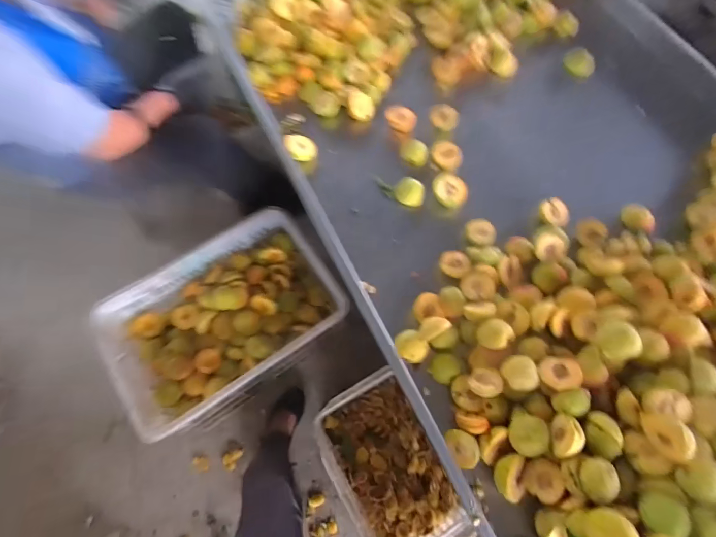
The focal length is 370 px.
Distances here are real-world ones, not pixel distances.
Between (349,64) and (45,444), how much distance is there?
131.8 cm

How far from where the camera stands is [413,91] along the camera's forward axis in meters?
1.010

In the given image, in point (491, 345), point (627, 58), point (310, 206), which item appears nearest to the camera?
point (491, 345)

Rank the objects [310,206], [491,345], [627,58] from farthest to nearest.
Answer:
[627,58], [310,206], [491,345]

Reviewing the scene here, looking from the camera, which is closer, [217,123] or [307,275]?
[307,275]

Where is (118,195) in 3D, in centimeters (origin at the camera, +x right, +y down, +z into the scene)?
(-65.5, -20.0, 100.7)

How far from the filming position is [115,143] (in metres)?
0.821

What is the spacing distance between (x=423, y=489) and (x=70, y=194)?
1123 millimetres

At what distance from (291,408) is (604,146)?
1186 mm

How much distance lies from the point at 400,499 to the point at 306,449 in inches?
12.25

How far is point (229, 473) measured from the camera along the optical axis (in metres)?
0.976

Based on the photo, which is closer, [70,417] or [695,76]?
[695,76]

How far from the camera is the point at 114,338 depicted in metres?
0.929

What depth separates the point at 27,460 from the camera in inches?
39.24

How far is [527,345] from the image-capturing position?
681 millimetres

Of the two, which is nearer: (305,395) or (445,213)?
(445,213)

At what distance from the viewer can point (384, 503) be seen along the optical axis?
81.4 centimetres

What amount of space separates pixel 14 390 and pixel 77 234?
1.506 ft

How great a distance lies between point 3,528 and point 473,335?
4.197 feet

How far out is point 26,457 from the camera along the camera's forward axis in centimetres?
99.7

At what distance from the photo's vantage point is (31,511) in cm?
97.7

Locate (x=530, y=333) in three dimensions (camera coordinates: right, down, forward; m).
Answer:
(0.322, 0.121, 0.686)

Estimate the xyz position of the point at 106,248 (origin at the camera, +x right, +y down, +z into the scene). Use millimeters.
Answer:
(-715, -57, 1048)
